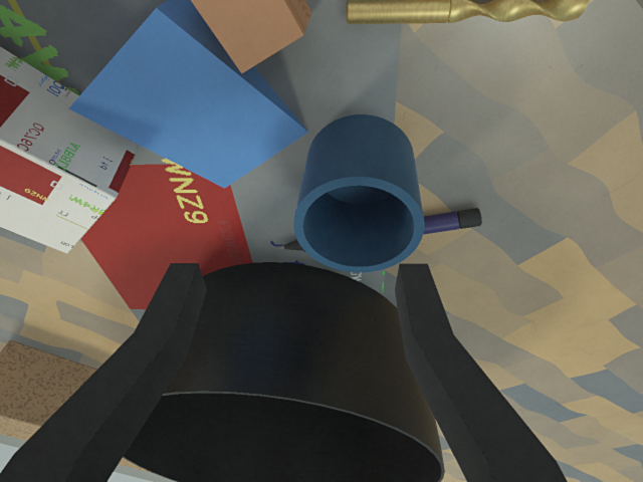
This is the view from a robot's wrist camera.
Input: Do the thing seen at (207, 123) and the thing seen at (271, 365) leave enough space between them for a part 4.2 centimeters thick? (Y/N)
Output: Y
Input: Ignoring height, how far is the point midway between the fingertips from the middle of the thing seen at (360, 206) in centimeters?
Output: 3.0
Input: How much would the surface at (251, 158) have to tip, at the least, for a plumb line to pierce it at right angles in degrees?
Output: 22
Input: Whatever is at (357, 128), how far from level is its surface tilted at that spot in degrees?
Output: 90
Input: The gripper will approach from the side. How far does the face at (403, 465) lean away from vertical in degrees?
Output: 5
